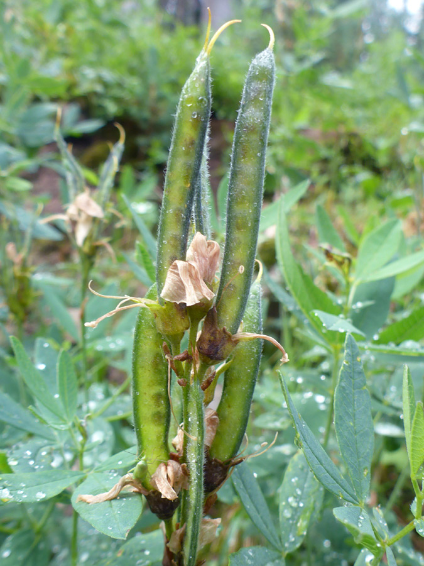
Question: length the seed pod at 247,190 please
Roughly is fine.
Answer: 5 cm

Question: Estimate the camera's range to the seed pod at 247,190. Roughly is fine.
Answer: 10 cm

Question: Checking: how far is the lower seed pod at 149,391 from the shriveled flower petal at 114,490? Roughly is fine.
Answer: 2 cm

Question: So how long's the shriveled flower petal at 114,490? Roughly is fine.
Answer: 1 cm

